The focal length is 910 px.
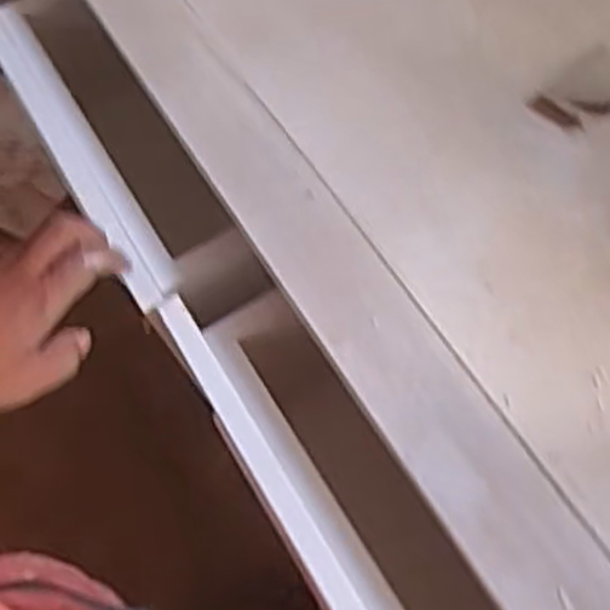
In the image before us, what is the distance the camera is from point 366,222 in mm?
608

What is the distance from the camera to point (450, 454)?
0.516m

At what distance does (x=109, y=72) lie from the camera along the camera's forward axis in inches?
32.31

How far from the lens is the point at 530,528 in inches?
19.31

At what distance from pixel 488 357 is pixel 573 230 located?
0.362ft

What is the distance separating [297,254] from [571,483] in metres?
0.229

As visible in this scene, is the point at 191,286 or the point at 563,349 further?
the point at 191,286

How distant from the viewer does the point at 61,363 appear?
594mm

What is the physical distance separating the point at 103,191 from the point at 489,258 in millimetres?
308

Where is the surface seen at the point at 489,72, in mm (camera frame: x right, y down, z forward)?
(136, -173, 649)

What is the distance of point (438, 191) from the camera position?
61.6 centimetres

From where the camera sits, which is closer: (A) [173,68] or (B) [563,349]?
(B) [563,349]

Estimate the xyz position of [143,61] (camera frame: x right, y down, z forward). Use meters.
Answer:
(-0.119, -0.185, 0.696)

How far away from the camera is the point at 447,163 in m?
0.626

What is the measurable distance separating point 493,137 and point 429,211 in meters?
0.077

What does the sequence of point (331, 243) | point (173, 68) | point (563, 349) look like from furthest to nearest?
point (173, 68) → point (331, 243) → point (563, 349)

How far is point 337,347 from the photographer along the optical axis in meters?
0.564

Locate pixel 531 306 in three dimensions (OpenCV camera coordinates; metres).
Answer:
(0.145, 0.001, 0.566)

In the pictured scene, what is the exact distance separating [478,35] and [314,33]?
126mm

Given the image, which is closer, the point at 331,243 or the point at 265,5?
the point at 331,243

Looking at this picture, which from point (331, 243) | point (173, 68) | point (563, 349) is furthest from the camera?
point (173, 68)

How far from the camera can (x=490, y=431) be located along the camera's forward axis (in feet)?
1.700

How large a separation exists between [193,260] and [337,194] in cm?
11.8
